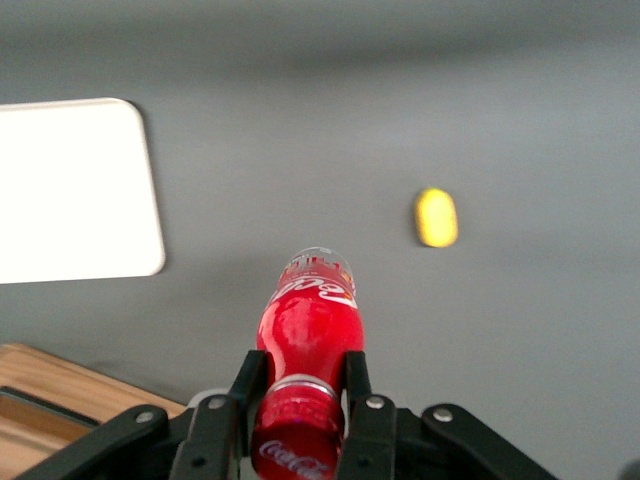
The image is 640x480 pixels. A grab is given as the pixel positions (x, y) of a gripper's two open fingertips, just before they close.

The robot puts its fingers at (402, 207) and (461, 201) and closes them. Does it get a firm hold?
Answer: Yes

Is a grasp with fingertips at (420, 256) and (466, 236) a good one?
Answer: No

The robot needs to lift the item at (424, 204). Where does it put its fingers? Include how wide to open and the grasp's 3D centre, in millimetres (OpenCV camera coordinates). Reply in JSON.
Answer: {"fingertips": [[411, 221], [454, 212]], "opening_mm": 65, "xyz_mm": [160, -34, 567]}

